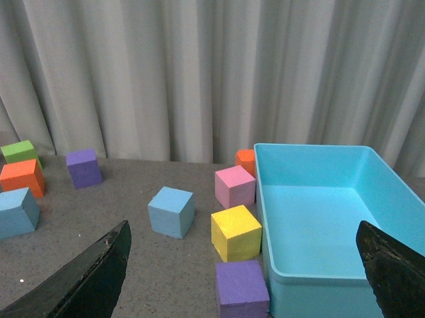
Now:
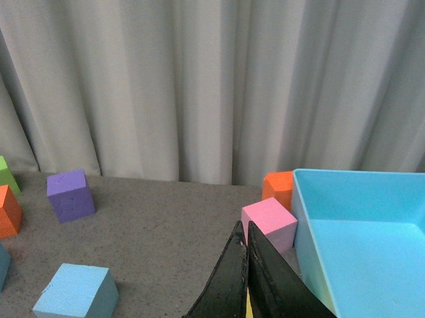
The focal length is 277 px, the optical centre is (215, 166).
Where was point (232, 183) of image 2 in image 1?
[213, 162]
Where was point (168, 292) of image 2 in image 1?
[158, 230]
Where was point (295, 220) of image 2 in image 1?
[253, 179]
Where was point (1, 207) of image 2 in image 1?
[32, 172]
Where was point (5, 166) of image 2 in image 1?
[31, 147]
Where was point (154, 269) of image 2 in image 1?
[148, 217]
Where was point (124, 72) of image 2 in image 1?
[126, 72]
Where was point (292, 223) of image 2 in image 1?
[251, 181]
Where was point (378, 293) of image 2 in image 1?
[313, 230]
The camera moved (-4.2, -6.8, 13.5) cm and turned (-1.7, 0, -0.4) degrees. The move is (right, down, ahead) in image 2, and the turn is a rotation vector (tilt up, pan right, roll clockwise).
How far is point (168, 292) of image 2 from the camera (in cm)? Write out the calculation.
Match in image 1: (158, 230)
Lens distortion: small
With the camera's turn undone = (158, 230) rotated by (1.7, 0, 0.4) degrees = (158, 221)
Shift in y = 221 − 292 = -71 px
Pixels from centre = 221 − 166 = 55 px
Depth = (focal length × move down − pixels from centre × move ahead) / shift = (277 × (-6.8) − 55 × 13.5) / (-71) = (-1883.6 − 742.5) / (-71) = -2626.1 / (-71) = 37.0 cm
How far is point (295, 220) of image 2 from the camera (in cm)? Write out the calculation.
Match in image 1: (253, 179)
Lens distortion: small
With the camera's turn undone = (253, 179) rotated by (1.7, 0, 0.4) degrees = (253, 171)
Shift in y = 171 − 220 = -49 px
Pixels from centre = 171 − 166 = 5 px
Depth = (focal length × move down − pixels from centre × move ahead) / shift = (277 × (-6.8) − 5 × 13.5) / (-49) = (-1883.6 − 67.5) / (-49) = -1951.1 / (-49) = 39.8 cm
